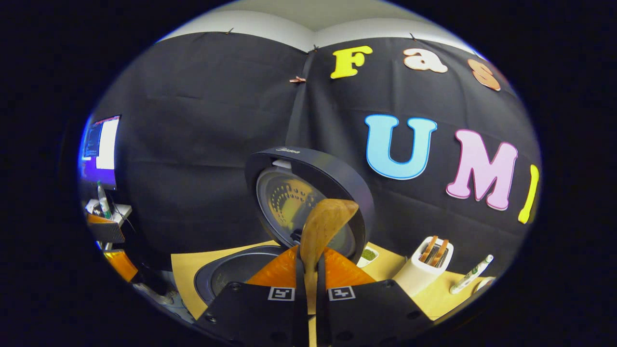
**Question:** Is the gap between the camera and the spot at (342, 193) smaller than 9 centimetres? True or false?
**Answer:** false

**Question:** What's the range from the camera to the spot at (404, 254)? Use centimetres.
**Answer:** 54 centimetres

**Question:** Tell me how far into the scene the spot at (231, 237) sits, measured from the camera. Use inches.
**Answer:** 40 inches

